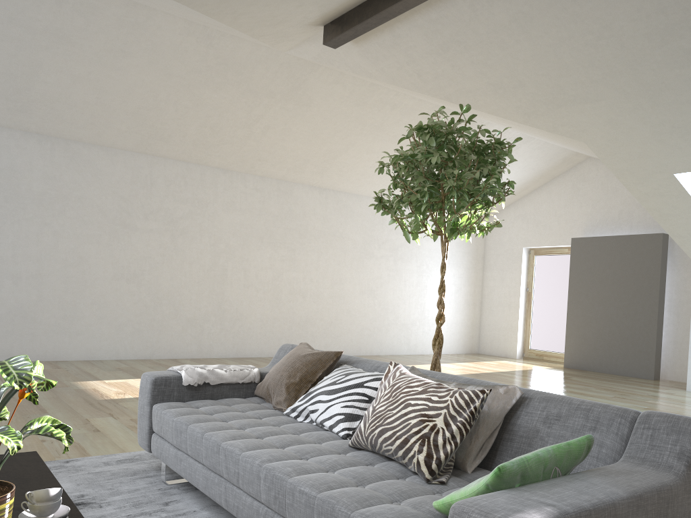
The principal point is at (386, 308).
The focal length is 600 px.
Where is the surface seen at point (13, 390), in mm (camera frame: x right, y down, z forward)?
(-906, 198, 1454)

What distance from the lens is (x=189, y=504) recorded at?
2741mm

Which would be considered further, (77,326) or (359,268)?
(359,268)

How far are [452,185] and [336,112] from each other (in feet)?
18.2

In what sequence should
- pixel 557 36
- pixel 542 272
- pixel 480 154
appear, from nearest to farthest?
pixel 480 154 → pixel 557 36 → pixel 542 272

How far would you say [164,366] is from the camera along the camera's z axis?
7533 millimetres

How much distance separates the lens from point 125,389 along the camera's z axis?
5.71m

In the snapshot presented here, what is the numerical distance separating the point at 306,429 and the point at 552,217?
9.34m

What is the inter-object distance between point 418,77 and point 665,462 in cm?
537

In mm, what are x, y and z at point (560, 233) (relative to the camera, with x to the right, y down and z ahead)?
(3150, -1362, 10877)

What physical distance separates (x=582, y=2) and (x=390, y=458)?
13.4 feet

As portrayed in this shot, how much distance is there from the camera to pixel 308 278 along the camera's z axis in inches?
383

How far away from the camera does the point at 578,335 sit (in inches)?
399

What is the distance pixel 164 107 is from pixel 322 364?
217 inches

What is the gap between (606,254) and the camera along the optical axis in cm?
979

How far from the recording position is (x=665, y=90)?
17.1ft

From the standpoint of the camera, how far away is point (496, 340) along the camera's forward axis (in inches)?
471

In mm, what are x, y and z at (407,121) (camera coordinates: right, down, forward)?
(284, -2632, 8398)

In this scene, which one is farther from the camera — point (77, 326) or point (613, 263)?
point (613, 263)

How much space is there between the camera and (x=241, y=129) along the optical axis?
7.89 meters

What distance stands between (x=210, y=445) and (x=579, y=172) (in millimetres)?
9646

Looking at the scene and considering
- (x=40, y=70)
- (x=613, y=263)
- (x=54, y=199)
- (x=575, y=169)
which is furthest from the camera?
(x=575, y=169)

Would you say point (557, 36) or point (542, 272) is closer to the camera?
point (557, 36)
